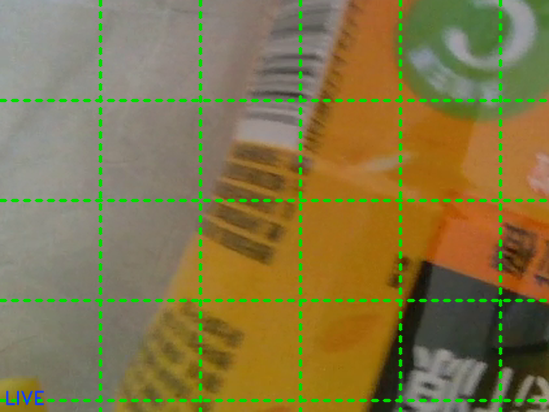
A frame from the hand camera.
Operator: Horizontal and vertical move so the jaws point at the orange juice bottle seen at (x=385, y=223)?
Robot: 11 millimetres to the right; 47 millimetres up
